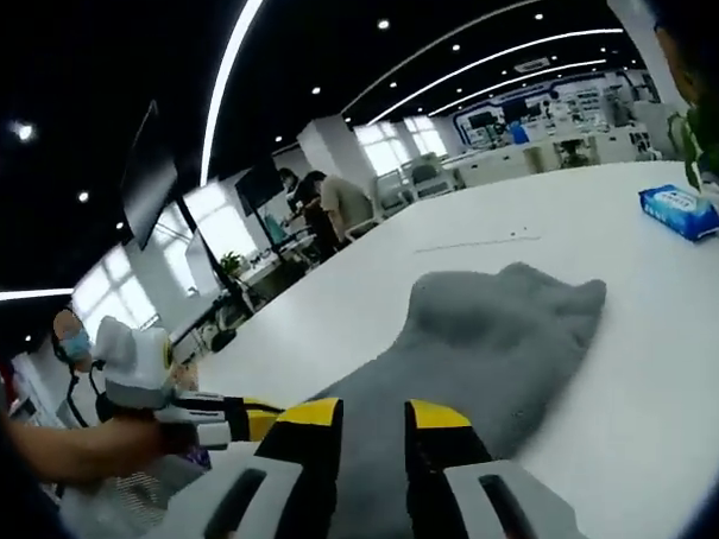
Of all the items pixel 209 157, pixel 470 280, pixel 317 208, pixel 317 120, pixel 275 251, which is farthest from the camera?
pixel 317 120

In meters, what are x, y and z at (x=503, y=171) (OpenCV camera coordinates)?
(1.433, -1.018, 2.105)

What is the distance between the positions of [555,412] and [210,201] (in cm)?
488.1

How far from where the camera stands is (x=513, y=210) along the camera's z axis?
0.515m

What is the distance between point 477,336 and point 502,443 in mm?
98

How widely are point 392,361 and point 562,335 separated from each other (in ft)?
0.542

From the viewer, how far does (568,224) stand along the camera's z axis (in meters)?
0.326

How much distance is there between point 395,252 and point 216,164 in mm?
4493

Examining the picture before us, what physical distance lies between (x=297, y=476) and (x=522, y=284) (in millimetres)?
275

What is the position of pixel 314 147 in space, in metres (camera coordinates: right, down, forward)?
(-0.834, -2.230, 4.162)

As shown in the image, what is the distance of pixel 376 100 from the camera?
437.1 cm

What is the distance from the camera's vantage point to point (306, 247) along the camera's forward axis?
240.9 centimetres

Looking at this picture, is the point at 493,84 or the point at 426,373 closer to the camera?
the point at 426,373

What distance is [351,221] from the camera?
2.136 meters

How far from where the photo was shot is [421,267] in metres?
0.477

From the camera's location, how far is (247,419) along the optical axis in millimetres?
177

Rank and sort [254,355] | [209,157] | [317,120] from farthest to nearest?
1. [317,120]
2. [209,157]
3. [254,355]

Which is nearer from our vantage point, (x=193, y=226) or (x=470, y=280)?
(x=470, y=280)

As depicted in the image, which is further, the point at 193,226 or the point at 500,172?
the point at 500,172

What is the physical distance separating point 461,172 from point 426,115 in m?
4.322

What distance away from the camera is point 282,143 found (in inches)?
170.89

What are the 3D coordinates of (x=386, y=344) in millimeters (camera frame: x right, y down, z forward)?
(34, 95, 304)

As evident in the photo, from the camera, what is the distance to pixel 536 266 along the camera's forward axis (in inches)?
11.18
